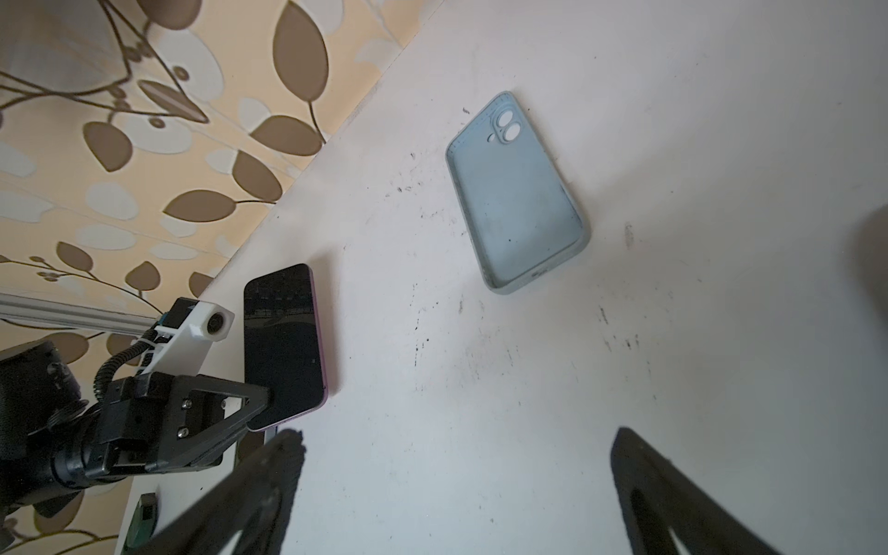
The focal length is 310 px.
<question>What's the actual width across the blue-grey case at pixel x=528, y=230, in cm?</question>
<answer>Roughly 8 cm</answer>
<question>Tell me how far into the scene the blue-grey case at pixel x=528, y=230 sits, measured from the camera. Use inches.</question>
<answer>Roughly 8 in</answer>
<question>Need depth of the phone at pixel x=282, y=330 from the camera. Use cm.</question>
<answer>Roughly 32 cm</answer>
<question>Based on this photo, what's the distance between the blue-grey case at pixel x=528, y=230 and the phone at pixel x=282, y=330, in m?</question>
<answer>Roughly 0.26 m</answer>
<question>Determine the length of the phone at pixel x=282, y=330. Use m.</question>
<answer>Roughly 0.15 m</answer>
